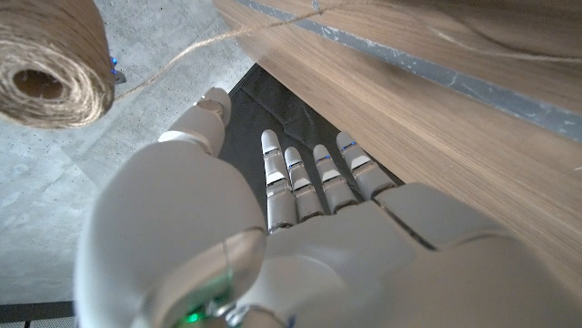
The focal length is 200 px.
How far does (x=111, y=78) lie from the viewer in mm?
137

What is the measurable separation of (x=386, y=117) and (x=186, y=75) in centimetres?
79.4

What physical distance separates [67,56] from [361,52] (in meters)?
0.269

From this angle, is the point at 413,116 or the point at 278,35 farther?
the point at 278,35

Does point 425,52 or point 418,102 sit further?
point 418,102

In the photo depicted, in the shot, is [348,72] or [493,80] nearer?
[493,80]

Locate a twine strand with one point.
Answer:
(195, 46)

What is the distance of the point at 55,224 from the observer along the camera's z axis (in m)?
0.861

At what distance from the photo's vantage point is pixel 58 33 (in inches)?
4.44

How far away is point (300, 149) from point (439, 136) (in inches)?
13.60

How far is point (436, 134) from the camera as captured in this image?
0.240m

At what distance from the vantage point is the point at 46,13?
4.52 inches

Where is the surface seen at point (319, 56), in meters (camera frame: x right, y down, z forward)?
(0.057, -0.179, 0.350)

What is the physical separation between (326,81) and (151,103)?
2.415 feet

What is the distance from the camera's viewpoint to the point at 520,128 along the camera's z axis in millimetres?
159

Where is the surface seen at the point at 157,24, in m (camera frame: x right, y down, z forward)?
(-0.431, -0.447, 0.678)

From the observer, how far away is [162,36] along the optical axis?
70.1 cm

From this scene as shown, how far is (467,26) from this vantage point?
0.469ft
